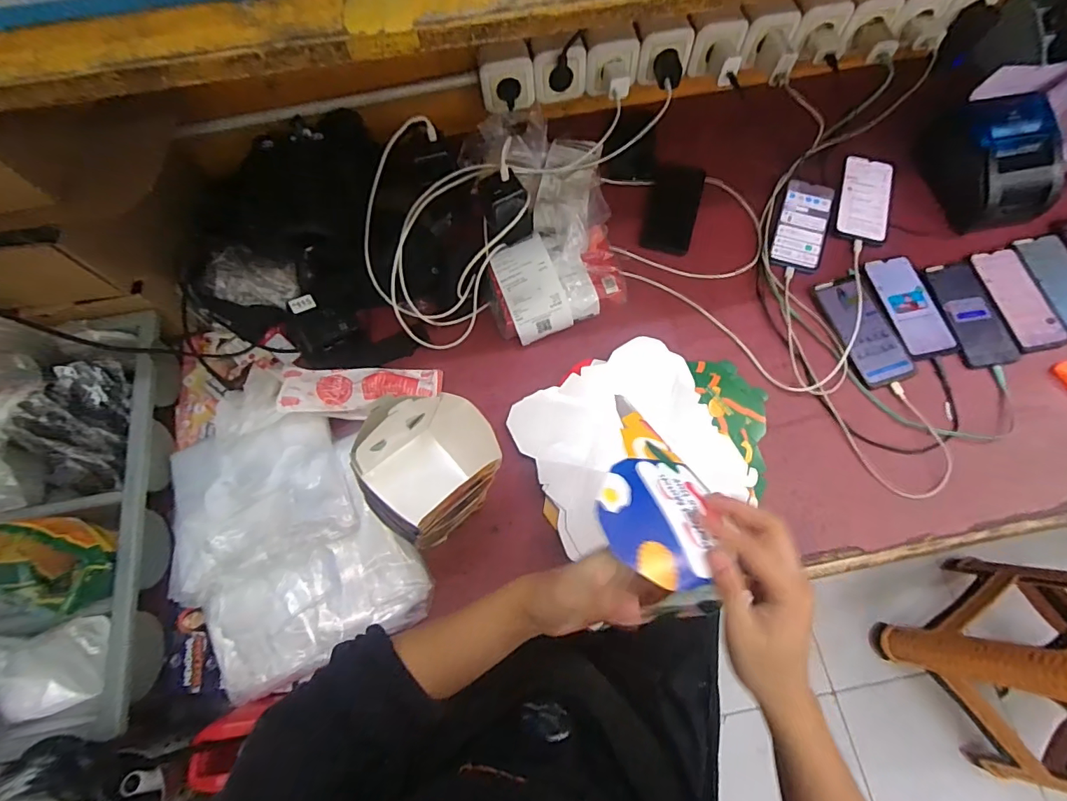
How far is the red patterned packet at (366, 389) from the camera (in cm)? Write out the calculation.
Edge pixels: (279, 388), (440, 391)
Actual size parallel to the image plane ~ 21.5 cm
Size in the image = sqrt((440 - 279)**2 + (391 - 388)**2) = 161 px
Focal length ~ 480 px
Depth = focal length * actual size / size in the image = 480 * 21.5 / 161 = 64.1 cm
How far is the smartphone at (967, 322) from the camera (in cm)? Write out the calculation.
Edge pixels: (947, 265), (996, 366)
Actual size parallel to the image plane ~ 16.2 cm
Size in the image = sqrt((996 - 947)**2 + (366 - 265)**2) = 112 px
Depth = focal length * actual size / size in the image = 480 * 16.2 / 112 = 69.4 cm
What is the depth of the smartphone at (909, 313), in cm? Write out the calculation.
Edge pixels: (883, 260), (937, 354)
Actual size parallel to the image plane ~ 15.8 cm
Size in the image = sqrt((937 - 883)**2 + (354 - 260)**2) = 108 px
Depth = focal length * actual size / size in the image = 480 * 15.8 / 108 = 70.2 cm
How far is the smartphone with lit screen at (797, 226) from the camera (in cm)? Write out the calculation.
Edge pixels: (809, 183), (788, 267)
Actual size parallel to the image plane ~ 13.6 cm
Size in the image = sqrt((809 - 788)**2 + (267 - 183)**2) = 87 px
Depth = focal length * actual size / size in the image = 480 * 13.6 / 87 = 75.0 cm
